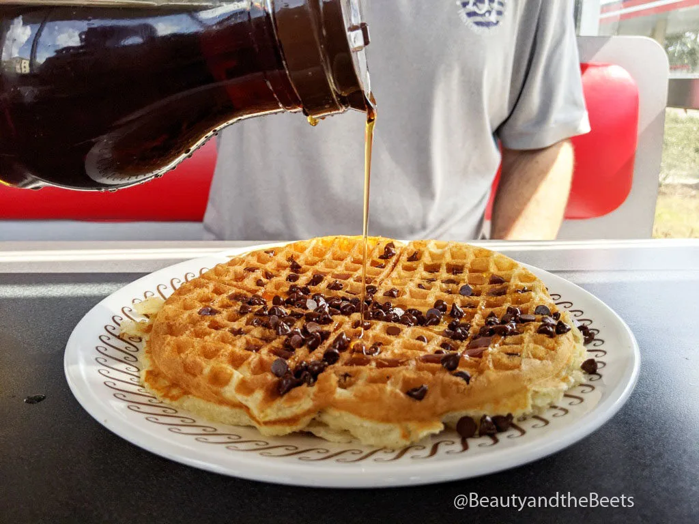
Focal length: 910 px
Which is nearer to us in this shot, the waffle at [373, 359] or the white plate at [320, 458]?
The white plate.

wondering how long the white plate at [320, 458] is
207 millimeters.

